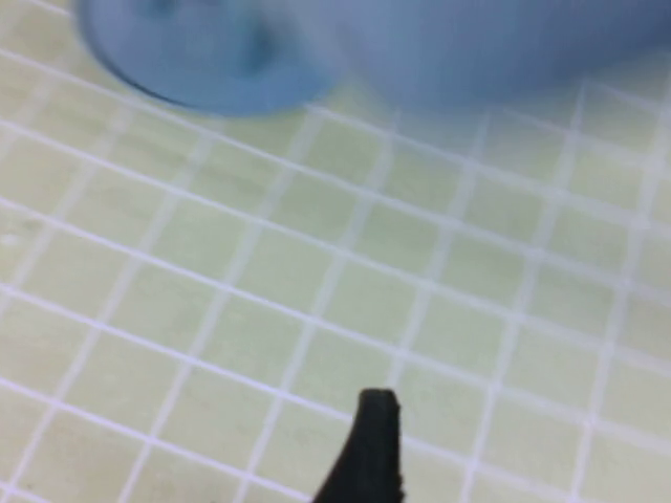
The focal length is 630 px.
1. At what distance from the camera does pixel (117, 186) appear?
around 0.346 m
2. How far into the scene is pixel (447, 422), counting from the camera?
around 0.310 m
3. Which sits further from the lens, pixel (309, 66) or pixel (22, 240)?
pixel (309, 66)
4. distance camera pixel (384, 232)
around 0.349 m
5. Report the point-to-point distance between pixel (168, 249) and pixel (327, 190).
around 0.093 m
6. I want to know how far pixel (168, 249) is from the camera.
around 0.334 m
7. From where this photo was taken, how far away is pixel (327, 190)?
around 0.356 m
